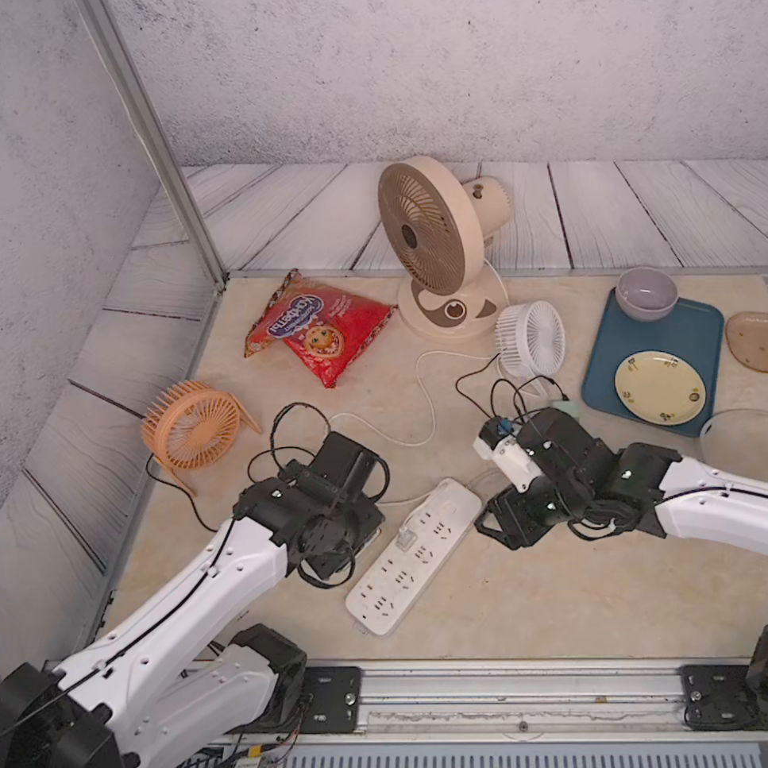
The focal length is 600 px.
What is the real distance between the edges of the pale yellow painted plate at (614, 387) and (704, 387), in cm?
15.6
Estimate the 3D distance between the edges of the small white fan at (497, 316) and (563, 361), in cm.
14.1
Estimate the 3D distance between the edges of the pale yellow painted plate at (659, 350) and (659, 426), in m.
0.144
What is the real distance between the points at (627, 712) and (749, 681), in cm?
15.8
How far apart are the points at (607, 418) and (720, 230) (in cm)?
48.2
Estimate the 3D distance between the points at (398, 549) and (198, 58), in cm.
80.5
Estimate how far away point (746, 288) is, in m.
1.214
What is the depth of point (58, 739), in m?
0.445
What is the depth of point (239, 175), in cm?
109.3
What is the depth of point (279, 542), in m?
0.542
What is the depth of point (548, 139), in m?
1.048
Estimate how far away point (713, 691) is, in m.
0.746
